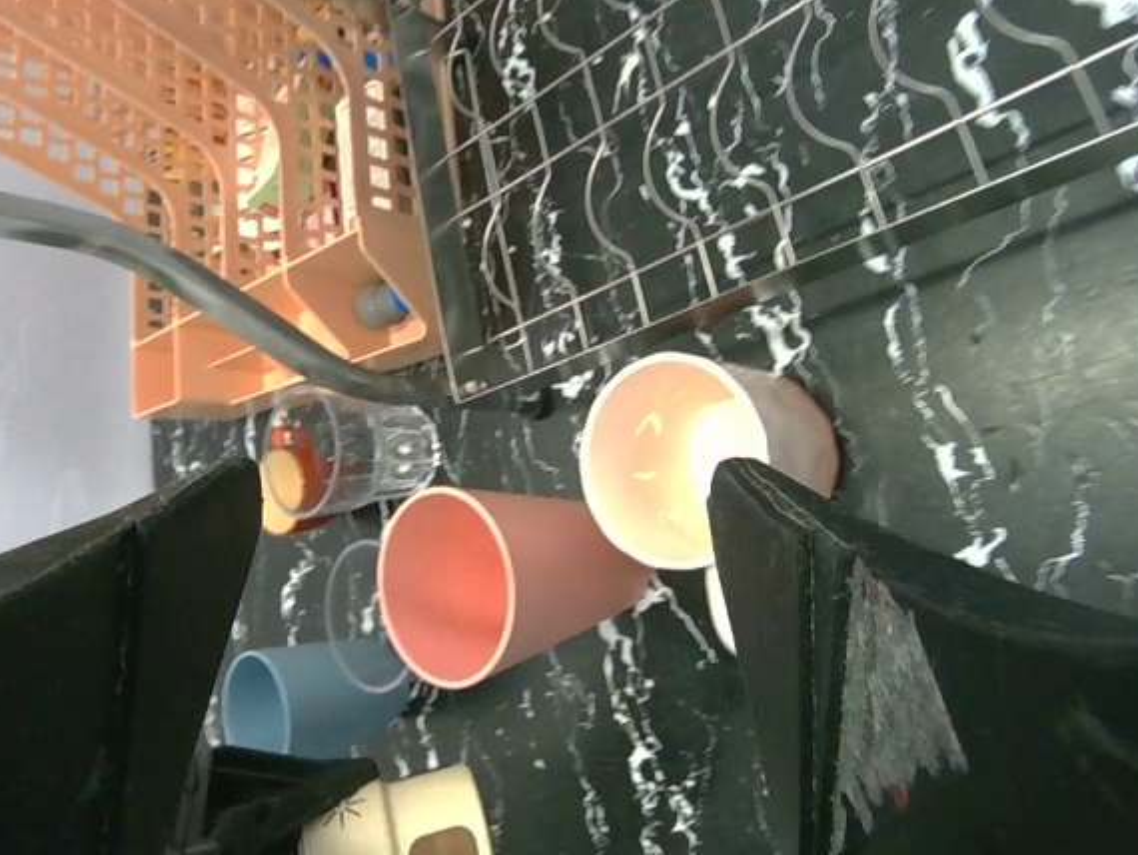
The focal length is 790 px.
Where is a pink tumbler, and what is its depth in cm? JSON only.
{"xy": [490, 576], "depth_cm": 40.9}
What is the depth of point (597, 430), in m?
0.347
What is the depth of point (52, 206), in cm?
30.0
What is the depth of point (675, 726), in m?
0.408
